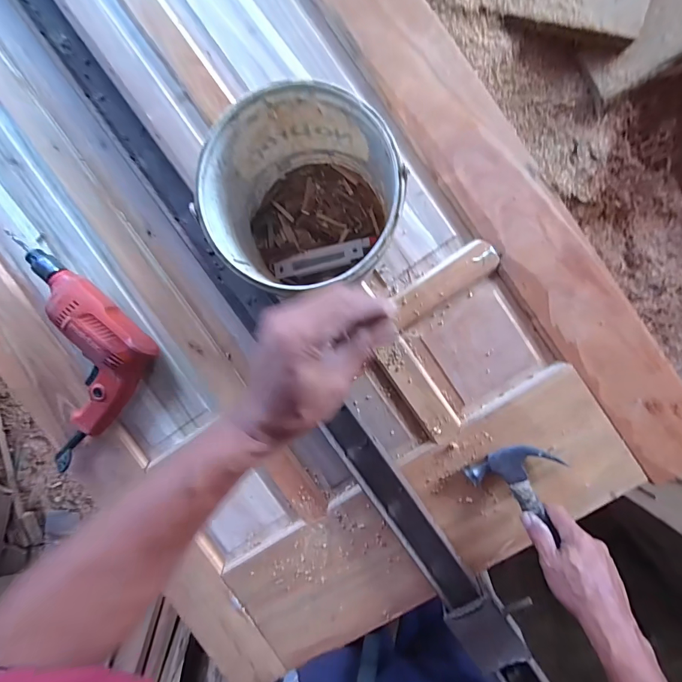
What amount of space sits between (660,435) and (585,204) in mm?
599

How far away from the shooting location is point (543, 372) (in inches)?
19.96

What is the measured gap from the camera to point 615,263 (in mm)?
965

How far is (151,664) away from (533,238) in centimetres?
124.1

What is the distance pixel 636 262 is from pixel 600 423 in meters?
0.694

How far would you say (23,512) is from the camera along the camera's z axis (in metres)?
1.571

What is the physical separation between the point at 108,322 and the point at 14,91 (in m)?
0.365

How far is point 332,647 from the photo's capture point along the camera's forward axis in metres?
0.591

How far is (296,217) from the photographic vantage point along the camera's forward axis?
1.619 ft

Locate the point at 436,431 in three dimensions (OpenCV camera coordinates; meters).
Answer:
(0.137, 0.130, 0.527)

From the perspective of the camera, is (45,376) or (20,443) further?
(20,443)

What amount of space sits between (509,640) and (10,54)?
108.5cm

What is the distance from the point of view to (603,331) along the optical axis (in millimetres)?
493

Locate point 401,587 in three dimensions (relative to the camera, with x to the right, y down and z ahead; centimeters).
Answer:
(9.2, 37.6, 56.2)

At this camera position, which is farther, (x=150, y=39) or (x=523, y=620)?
(x=523, y=620)

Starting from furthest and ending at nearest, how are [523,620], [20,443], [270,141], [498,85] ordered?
[20,443]
[523,620]
[498,85]
[270,141]

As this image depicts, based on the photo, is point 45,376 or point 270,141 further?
point 45,376

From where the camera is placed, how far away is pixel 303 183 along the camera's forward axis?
495 millimetres

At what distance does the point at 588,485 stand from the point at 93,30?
0.929 m

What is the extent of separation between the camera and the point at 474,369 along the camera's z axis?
517 millimetres

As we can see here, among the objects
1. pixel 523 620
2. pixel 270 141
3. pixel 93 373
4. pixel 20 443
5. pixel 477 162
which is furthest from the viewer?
pixel 20 443

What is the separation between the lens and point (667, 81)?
836 millimetres

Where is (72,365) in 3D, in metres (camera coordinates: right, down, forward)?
(-0.430, 0.040, 0.589)
